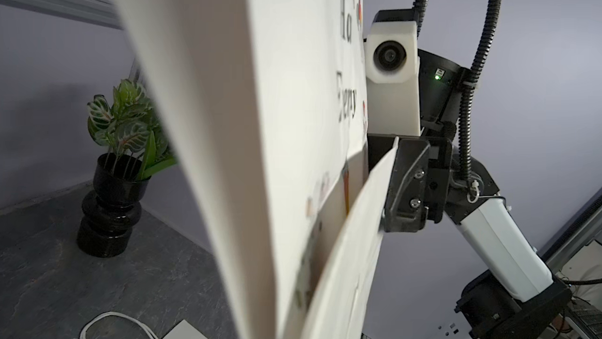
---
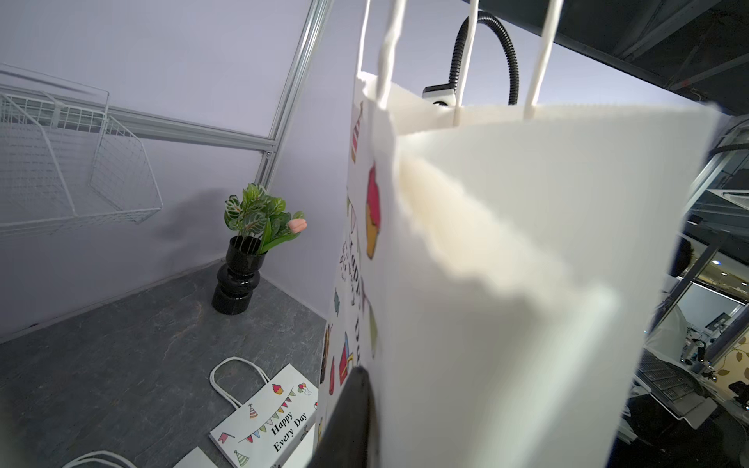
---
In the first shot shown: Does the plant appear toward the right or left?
left

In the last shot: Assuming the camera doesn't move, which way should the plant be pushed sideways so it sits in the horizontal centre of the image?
right

